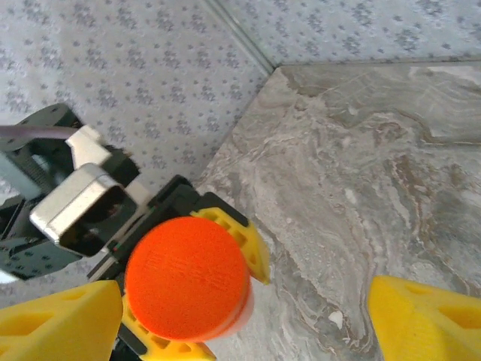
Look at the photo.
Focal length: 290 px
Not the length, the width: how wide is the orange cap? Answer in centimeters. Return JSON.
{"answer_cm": 4.7}
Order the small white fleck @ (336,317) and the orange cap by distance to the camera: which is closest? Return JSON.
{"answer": "orange cap"}
